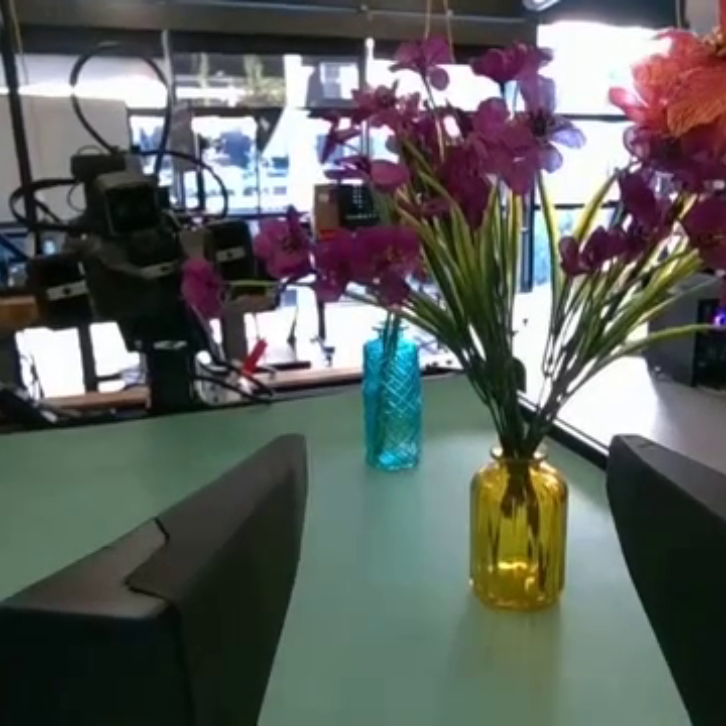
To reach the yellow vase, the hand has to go right.
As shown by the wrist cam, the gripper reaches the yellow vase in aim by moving down.
